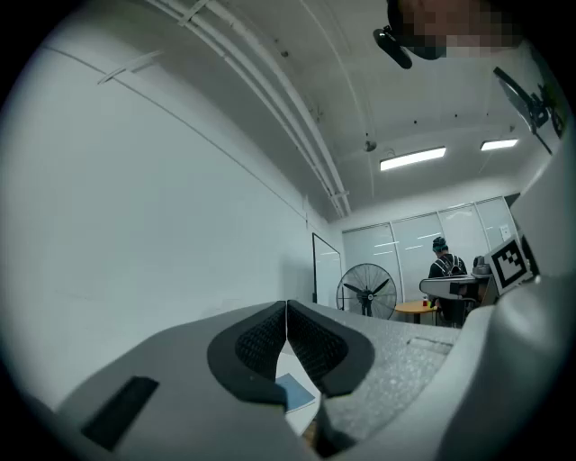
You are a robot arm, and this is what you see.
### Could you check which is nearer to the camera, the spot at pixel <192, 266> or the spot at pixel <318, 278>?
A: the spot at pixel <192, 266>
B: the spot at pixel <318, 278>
A

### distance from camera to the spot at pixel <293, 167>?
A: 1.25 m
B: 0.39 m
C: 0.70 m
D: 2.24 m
D

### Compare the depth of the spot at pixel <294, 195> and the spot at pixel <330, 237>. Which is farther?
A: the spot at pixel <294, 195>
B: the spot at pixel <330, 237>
B

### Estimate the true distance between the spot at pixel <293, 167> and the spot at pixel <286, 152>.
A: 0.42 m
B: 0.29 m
B

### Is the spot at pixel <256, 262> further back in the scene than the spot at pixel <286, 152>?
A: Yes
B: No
B

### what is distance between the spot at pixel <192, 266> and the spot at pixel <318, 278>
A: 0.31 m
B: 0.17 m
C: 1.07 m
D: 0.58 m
C

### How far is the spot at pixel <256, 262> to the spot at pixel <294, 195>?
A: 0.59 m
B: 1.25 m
B

